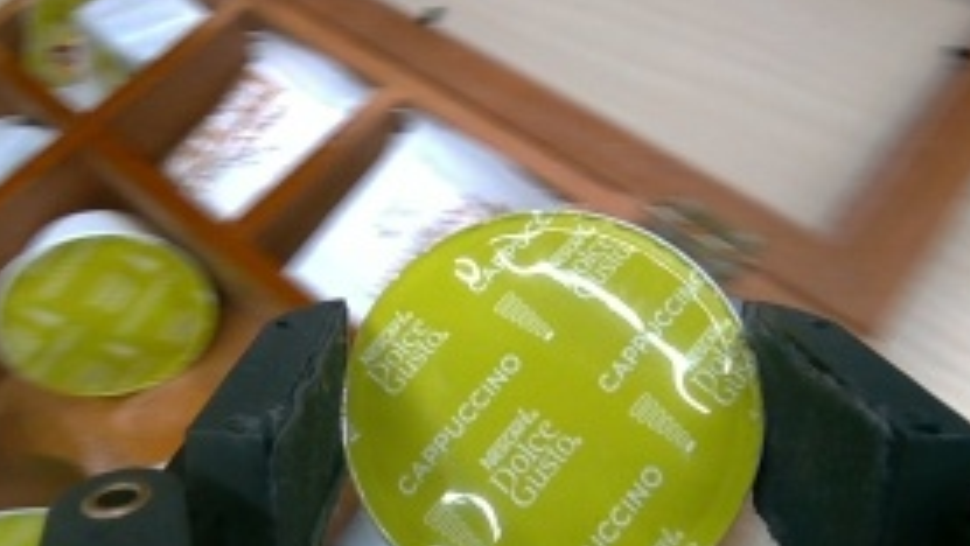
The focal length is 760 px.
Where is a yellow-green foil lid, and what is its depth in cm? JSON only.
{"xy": [555, 418], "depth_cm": 8.0}
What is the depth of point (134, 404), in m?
0.211
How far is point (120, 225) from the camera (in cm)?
19.8
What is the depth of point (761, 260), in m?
0.166
